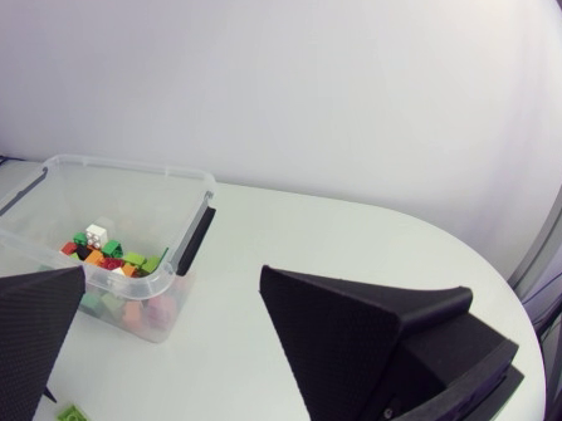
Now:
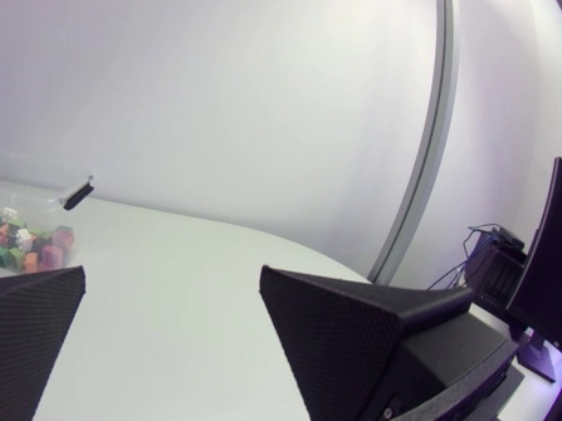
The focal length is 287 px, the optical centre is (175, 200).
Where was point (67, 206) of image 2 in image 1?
[179, 271]
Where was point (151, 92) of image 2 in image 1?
[266, 38]
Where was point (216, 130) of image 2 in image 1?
[360, 86]
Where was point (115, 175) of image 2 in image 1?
[229, 151]
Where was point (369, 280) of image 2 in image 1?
[509, 284]
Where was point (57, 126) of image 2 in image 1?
[142, 96]
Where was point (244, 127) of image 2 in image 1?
[394, 83]
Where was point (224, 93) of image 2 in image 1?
[365, 36]
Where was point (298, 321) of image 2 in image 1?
on the gripper
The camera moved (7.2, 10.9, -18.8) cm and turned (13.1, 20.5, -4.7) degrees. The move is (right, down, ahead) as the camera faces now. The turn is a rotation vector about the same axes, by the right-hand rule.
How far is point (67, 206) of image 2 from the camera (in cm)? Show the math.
Match in image 1: (179, 271)
Lens distortion: too large to triangulate
Depth by eye ≈ 41.2 cm
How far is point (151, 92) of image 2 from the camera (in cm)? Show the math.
Match in image 1: (266, 38)
Lens distortion: too large to triangulate
Depth by eye ≈ 72.0 cm
